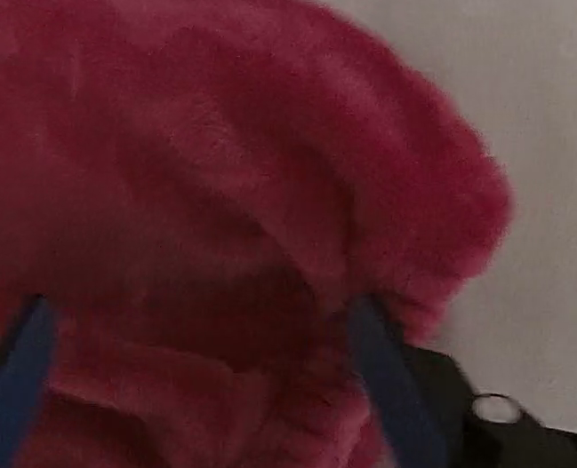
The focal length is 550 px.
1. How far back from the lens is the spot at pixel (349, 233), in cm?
13.3 cm
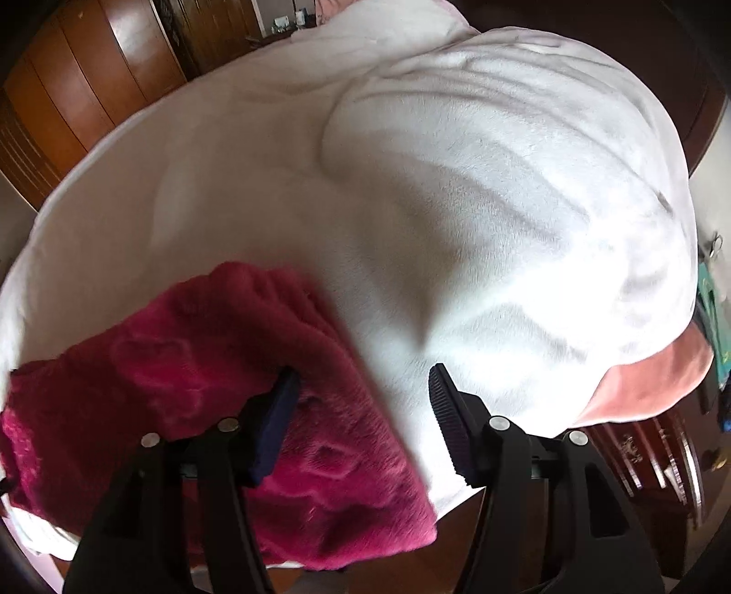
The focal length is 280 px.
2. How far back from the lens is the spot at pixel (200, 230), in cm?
17.4 cm
